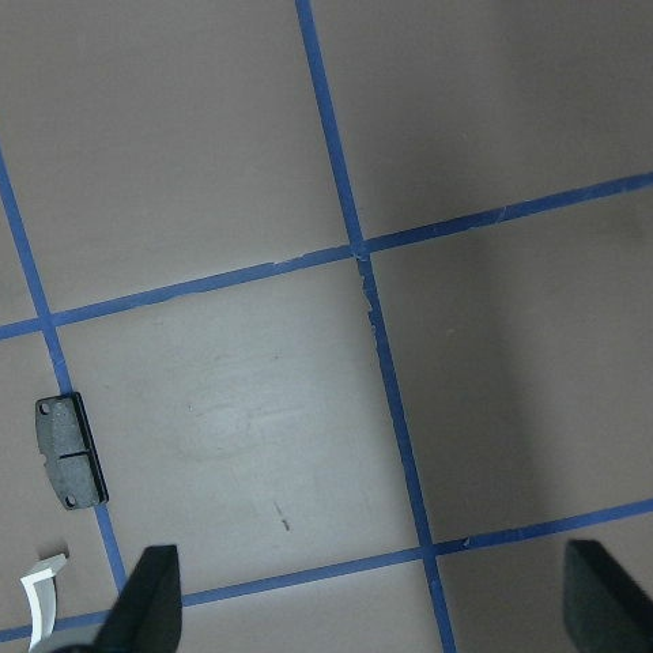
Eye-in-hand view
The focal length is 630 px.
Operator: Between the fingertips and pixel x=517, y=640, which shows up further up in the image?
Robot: the fingertips
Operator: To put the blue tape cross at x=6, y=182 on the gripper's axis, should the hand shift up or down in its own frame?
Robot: up
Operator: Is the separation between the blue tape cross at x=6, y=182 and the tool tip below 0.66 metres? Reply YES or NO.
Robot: YES
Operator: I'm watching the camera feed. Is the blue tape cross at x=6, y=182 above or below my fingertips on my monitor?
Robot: above
